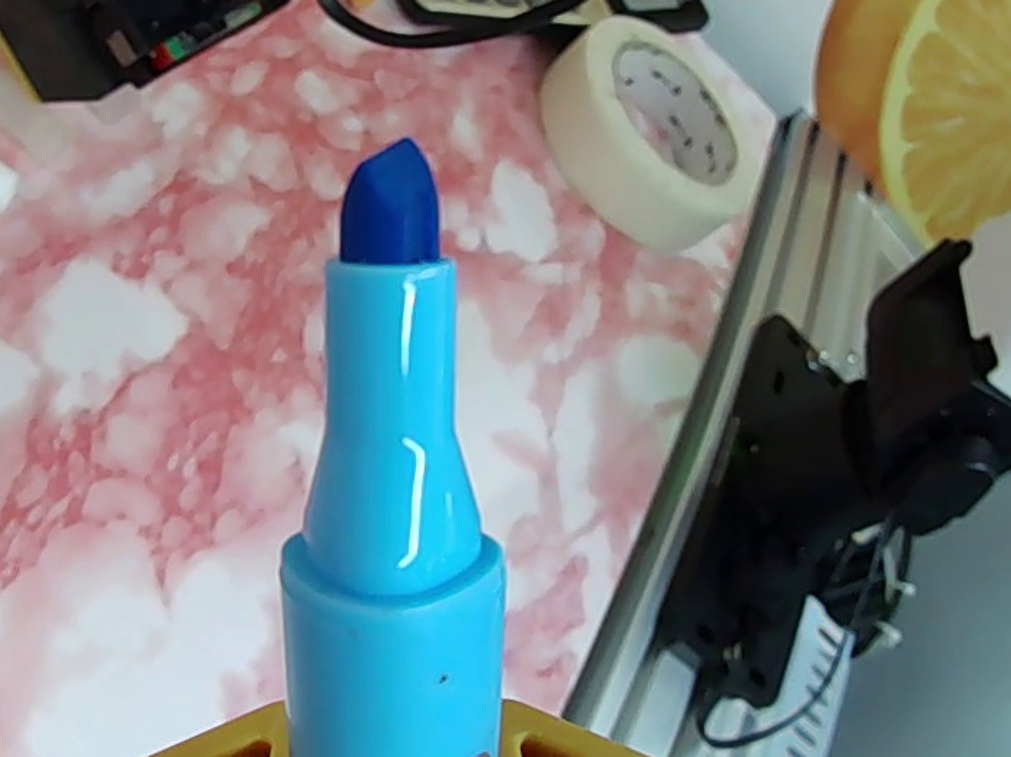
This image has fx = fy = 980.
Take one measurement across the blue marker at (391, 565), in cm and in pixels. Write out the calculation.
Actual span ≈ 1.4 cm
Edges: (281, 565), (504, 565)
Span in pixels = 504 - 281 = 223 px
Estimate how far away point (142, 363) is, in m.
0.290
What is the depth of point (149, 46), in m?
0.236
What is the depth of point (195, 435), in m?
0.287
